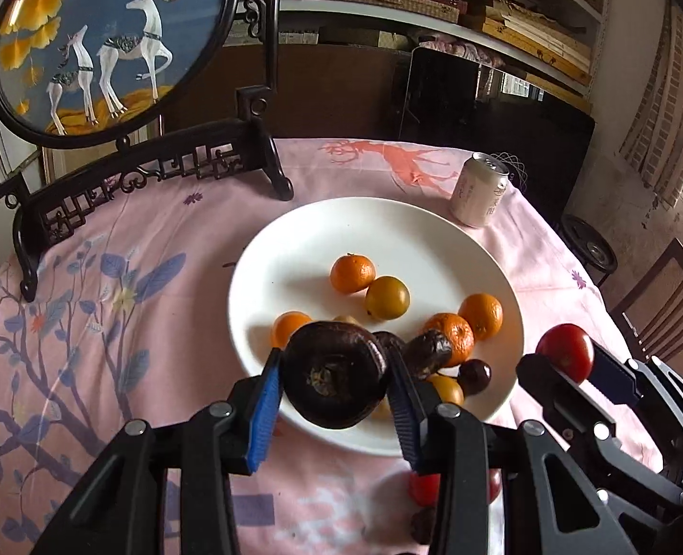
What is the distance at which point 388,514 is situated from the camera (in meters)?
0.150

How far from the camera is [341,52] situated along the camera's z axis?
2.538 ft

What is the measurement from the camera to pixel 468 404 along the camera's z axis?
19.5 centimetres

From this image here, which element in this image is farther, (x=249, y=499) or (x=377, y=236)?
(x=377, y=236)

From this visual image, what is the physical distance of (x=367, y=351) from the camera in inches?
4.15

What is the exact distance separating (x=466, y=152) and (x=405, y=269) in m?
0.413

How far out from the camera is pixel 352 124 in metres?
0.960

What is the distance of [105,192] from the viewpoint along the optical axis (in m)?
0.270

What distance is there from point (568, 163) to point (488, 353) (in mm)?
1414

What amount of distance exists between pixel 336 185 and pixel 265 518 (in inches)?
15.16

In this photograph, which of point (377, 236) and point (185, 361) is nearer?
point (185, 361)

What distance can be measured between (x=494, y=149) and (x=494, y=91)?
25.2 centimetres

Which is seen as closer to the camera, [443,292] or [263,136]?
[443,292]

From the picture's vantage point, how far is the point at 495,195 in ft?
1.074

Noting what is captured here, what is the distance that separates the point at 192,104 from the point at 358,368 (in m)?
1.112

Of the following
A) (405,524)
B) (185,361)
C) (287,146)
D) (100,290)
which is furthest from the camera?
(287,146)

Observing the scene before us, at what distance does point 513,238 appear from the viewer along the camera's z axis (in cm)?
36.7

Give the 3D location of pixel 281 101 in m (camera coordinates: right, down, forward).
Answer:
(-0.205, -0.611, 0.876)

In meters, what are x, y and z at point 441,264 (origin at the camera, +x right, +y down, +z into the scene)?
(0.107, -0.014, 0.302)

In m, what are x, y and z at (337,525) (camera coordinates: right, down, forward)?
(-0.001, 0.163, 0.143)

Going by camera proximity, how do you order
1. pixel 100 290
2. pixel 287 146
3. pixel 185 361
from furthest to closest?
pixel 287 146 → pixel 100 290 → pixel 185 361

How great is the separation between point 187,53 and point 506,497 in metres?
0.419

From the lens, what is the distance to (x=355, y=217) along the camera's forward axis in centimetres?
31.4
